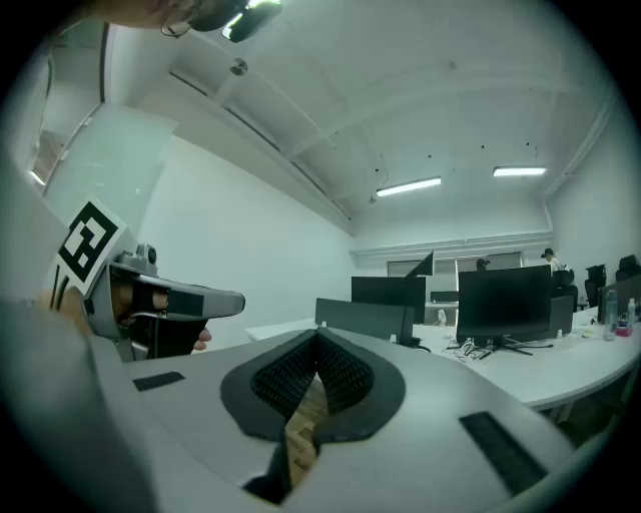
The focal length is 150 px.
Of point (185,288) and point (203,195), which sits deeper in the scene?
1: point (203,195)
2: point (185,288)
1
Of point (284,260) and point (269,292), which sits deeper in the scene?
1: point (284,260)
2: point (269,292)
1
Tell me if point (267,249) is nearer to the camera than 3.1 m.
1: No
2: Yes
2
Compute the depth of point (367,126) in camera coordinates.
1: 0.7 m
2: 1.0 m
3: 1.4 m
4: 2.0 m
4
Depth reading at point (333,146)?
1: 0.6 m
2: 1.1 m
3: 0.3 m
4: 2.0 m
4
